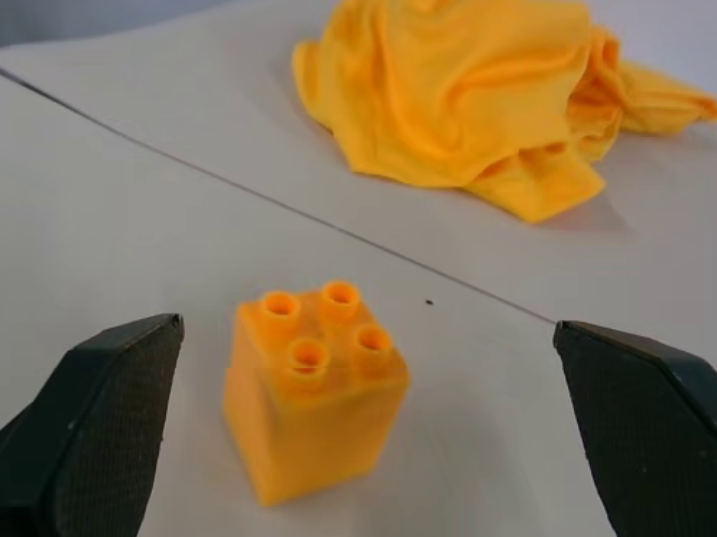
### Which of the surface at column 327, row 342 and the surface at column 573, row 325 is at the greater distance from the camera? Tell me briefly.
the surface at column 327, row 342

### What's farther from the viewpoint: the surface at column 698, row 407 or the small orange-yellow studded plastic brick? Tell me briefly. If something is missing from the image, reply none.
The more distant is the small orange-yellow studded plastic brick.

